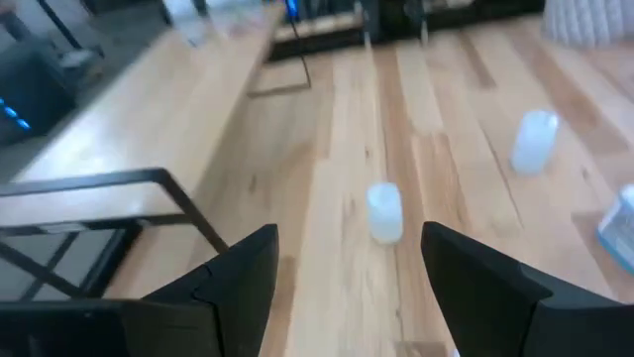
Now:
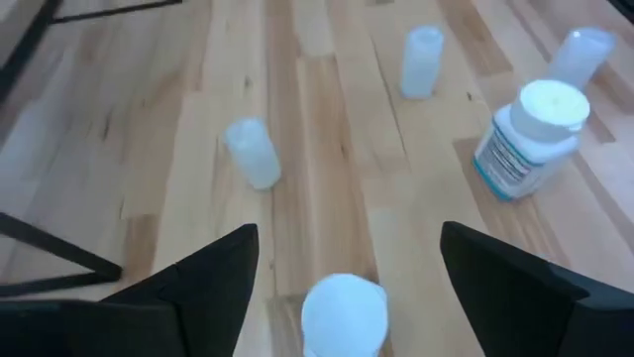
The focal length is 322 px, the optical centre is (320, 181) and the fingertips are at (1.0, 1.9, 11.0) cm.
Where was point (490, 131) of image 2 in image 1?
[617, 207]
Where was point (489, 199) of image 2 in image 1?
[621, 276]
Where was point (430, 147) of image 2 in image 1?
[547, 218]
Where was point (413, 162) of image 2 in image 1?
[530, 231]
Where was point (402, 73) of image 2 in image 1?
[514, 151]
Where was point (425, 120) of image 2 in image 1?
[539, 193]
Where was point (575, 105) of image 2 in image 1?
out of view
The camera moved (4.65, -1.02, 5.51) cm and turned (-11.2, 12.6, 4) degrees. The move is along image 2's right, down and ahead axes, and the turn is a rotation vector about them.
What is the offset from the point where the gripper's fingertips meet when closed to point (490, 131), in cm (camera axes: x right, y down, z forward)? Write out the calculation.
Match in image 1: (617, 207)
Lens distortion: small, but the shift is too small to rely on once the turn is undone
Estimated depth: about 23.6 cm
Right of the camera = (x - centre x) * depth / focal length = (490 - 320) * 23.6 / 322 = 12.5 cm
Down from the camera = (y - centre y) * depth / focal length = (131 - 181) * 23.6 / 322 = -3.7 cm
Offset = (right, down, depth) - fingertips = (12.5, -3.7, 23.6) - (1.0, 1.9, 11.0) = (11.5, -5.6, 12.6) cm
Between the fingers? no
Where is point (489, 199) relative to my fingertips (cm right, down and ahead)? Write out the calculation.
Match in image 1: (621, 276)
Lens distortion: small, but the shift is too small to rely on once the turn is undone
Estimated depth: about 25.4 cm
Right of the camera: about 13.5 cm
Down from the camera: about 1.4 cm
Offset = (right, down, depth) - fingertips = (13.5, 1.4, 25.4) - (1.0, 1.9, 11.0) = (12.5, -0.5, 14.4) cm
Between the fingers? no
